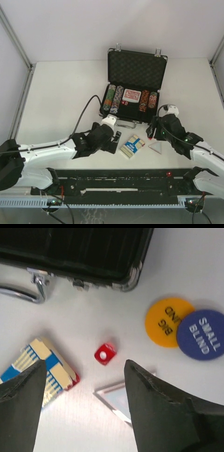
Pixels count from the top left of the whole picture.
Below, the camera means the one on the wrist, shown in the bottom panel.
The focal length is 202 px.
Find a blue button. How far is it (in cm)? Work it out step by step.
Pixel: (205, 334)
Opposite edges: (202, 360), (208, 309)
Size in pixels = sqrt((208 - 202)**2 + (360 - 309)**2) = 51 px
Real size ~ 4.6 cm
Distance from the camera = focal length * real size / size in pixels = 202 * 4.6 / 51 = 18.2 cm
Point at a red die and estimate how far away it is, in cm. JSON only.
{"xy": [105, 353], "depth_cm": 20.7}
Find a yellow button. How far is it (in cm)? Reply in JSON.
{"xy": [163, 321], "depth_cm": 19.5}
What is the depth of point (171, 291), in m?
0.194
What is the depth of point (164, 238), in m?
0.193
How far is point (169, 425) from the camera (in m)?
0.070
